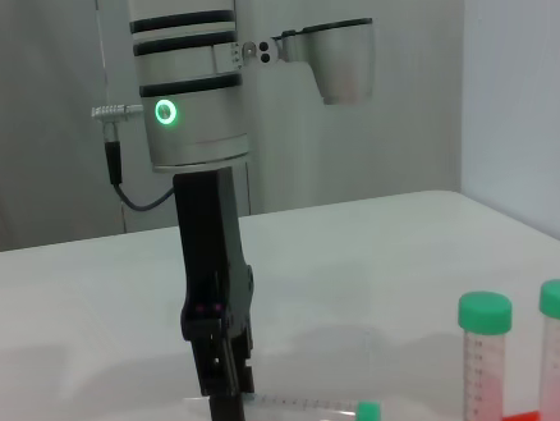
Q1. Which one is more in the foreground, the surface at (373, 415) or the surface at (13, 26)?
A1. the surface at (373, 415)

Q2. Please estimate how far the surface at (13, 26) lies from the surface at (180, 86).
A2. 146.0 centimetres

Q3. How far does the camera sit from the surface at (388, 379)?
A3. 51.2 centimetres

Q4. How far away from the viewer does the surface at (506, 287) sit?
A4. 64.0 centimetres

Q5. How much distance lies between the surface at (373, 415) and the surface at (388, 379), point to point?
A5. 6.9 centimetres

